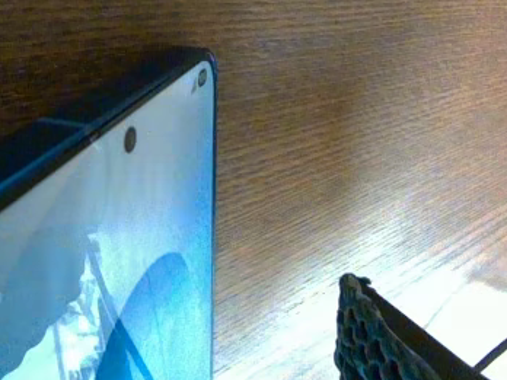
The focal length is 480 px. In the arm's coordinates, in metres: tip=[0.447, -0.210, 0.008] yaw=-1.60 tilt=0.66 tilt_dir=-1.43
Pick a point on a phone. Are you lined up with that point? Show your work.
Phone: pixel (16, 287)
Going straight down, the gripper lands at: (191, 283)
Error right in the picture ≈ -0.037 m
Error up in the picture ≈ 0.026 m
Picture right, in the arm's axes = (cos(yaw), sin(yaw)) = (cos(-1.60), sin(-1.60)) = (-0.029, -1.000)
Picture up, in the arm's axes = (-sin(yaw), cos(yaw)) = (1.000, -0.029)
Move = error right · picture right + error up · picture up = -0.037 · (-0.029, -1.000) + 0.026 · (1.000, -0.029) = (0.027, 0.036) m
Target = tip + move = (0.447, -0.210) + (0.027, 0.036) = (0.474, -0.174) m
Length of the move = √(0.027² + 0.036²) = 0.045 m
Lined up (within 0.02 m)? 0.045 ≥ 0.02, so no
